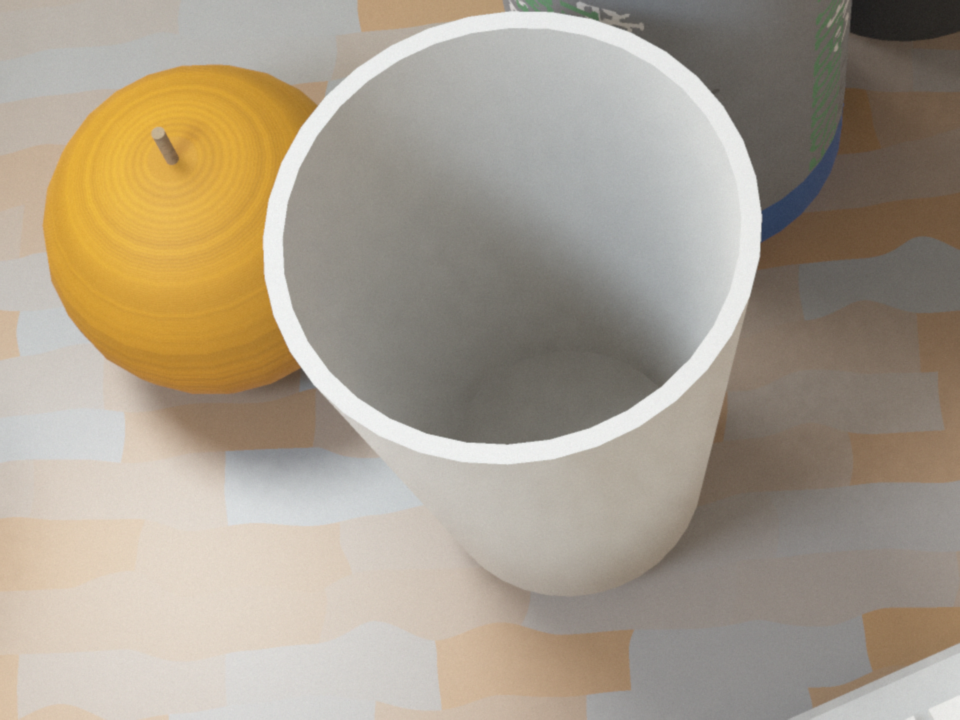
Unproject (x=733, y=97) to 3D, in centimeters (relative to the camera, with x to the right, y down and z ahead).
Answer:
(4.5, -4.7, 37.4)

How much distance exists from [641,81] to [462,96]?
0.03 meters

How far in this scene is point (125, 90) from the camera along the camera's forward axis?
40.7 centimetres

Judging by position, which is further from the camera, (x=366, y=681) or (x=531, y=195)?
(x=366, y=681)

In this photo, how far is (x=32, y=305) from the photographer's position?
0.45 meters

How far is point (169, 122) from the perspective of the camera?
39.3cm

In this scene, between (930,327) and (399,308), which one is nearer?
(399,308)

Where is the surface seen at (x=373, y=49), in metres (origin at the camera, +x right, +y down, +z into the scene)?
(-0.024, -0.069, 0.464)

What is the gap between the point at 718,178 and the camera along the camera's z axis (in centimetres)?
32.9

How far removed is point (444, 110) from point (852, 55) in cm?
13.4

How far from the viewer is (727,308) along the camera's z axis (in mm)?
310

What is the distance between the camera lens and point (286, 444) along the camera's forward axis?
430mm

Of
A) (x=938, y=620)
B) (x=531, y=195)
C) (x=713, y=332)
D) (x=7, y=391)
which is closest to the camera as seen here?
(x=713, y=332)

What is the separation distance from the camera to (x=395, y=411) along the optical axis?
14.98 inches

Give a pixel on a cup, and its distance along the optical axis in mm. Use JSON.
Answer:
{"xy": [524, 284], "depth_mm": 402}

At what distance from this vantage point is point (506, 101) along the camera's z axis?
350mm

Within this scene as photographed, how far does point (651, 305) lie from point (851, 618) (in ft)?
0.24

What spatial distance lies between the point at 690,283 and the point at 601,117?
3.8 cm
